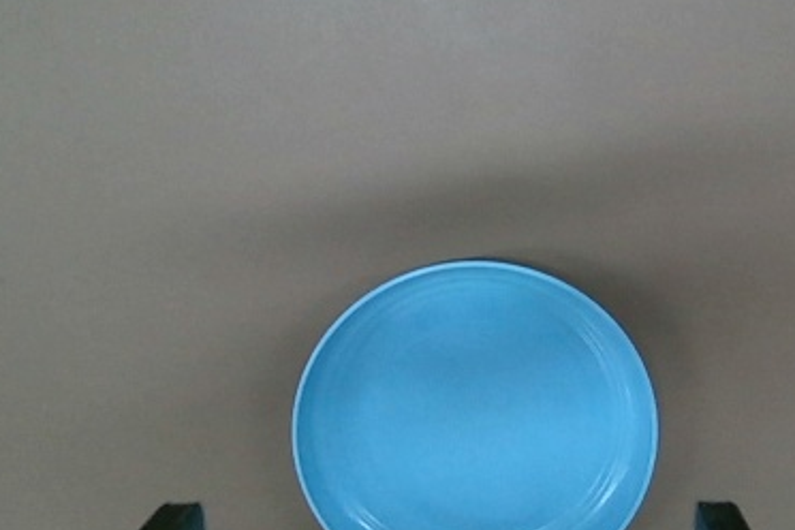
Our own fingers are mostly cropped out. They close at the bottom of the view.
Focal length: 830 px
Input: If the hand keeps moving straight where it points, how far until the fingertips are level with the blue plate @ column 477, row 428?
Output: About 29.6 centimetres along the axis.
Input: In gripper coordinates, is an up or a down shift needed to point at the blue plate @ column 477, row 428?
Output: The gripper should go down.
